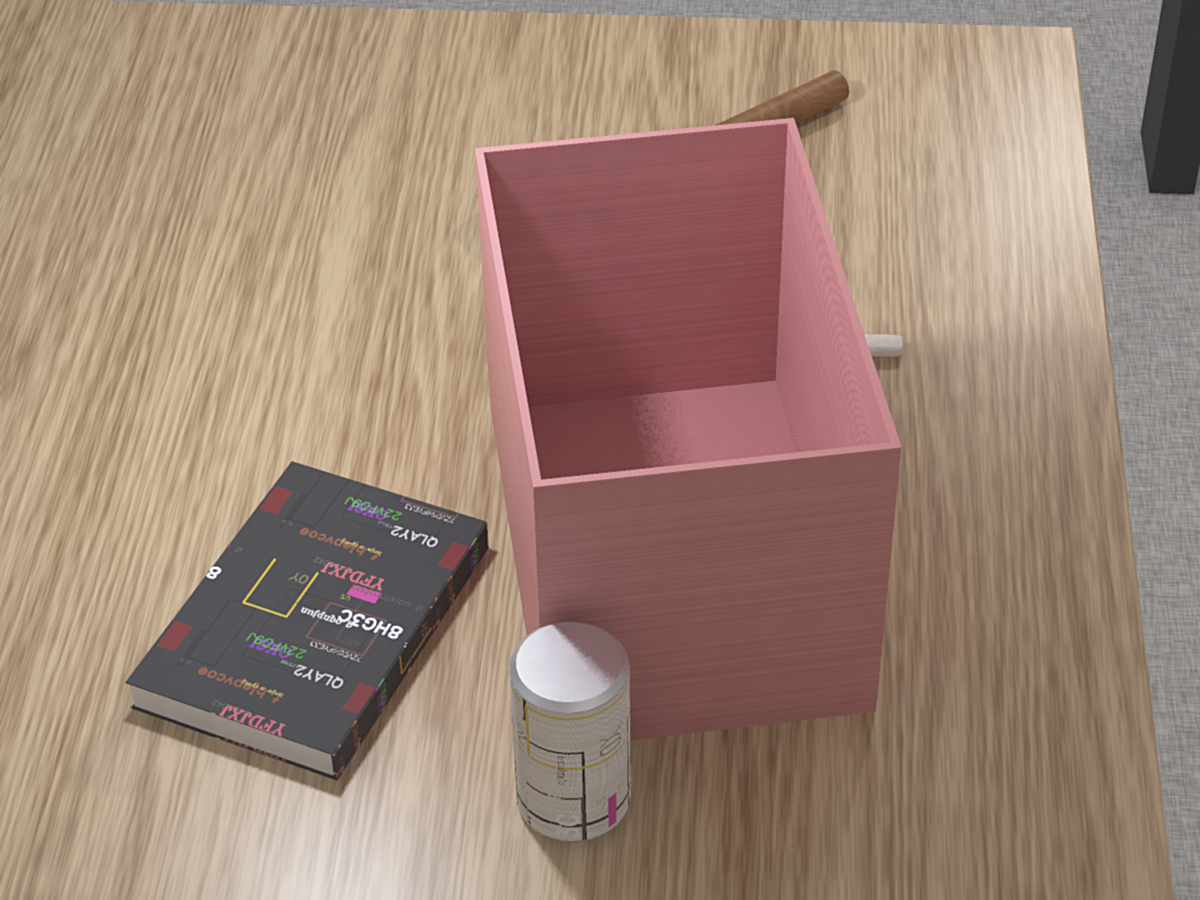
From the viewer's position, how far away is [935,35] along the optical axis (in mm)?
2021

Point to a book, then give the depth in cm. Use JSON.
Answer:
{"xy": [310, 619], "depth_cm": 154.3}

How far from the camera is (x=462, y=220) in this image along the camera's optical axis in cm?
185.9

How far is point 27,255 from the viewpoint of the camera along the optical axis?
1837mm

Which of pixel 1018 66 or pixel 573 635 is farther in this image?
pixel 1018 66

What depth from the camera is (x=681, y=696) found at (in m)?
1.481

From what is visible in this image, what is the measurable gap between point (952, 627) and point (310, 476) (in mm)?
421

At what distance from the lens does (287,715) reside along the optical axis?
1.489 metres

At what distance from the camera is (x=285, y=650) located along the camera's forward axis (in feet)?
5.005

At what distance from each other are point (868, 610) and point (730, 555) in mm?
101

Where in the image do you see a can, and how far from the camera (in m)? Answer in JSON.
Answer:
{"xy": [571, 730], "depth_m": 1.376}

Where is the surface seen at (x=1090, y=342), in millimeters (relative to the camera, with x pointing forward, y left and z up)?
(1753, -340, 75)

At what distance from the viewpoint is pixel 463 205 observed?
1872 millimetres

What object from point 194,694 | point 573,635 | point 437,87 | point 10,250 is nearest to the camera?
point 573,635

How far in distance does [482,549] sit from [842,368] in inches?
10.81

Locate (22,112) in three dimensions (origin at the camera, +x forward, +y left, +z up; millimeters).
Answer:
(1963, 448, 262)

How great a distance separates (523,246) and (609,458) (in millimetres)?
158

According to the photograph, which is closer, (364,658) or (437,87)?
(364,658)

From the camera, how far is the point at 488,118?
6.395 ft
